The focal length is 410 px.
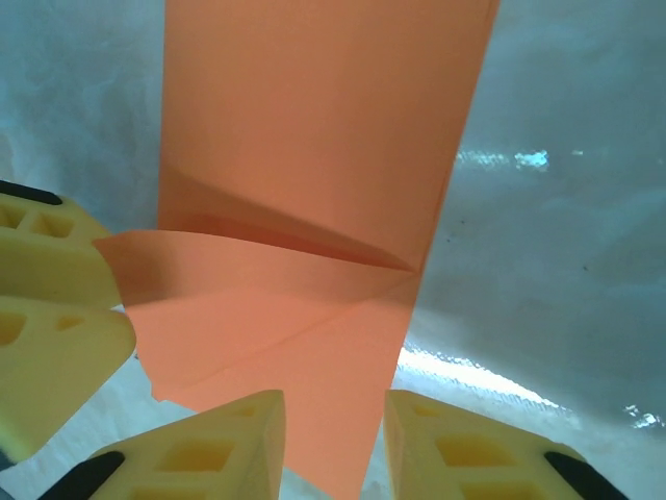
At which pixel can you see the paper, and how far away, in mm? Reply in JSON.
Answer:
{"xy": [324, 125], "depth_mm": 108}

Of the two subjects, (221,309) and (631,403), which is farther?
(221,309)

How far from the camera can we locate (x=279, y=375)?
139mm

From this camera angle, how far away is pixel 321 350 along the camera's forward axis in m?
0.13

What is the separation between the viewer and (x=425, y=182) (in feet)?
0.32

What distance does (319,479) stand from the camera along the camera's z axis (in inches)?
5.63

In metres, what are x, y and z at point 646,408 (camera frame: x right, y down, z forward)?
(0.067, 0.033, 0.087)

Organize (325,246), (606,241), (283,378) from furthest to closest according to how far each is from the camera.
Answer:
(283,378) → (325,246) → (606,241)

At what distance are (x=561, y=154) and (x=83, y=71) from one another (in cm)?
16.4

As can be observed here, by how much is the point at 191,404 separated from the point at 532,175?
153 millimetres

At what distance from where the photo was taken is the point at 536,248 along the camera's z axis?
3.55 inches

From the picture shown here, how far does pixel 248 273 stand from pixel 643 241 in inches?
4.00

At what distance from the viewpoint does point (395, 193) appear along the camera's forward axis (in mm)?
103

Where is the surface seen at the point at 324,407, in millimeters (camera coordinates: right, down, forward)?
(-3, 50, 133)

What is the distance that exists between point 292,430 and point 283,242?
0.224 ft

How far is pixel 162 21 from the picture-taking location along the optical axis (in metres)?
0.13

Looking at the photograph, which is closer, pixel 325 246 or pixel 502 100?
pixel 502 100

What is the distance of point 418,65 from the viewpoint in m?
0.09
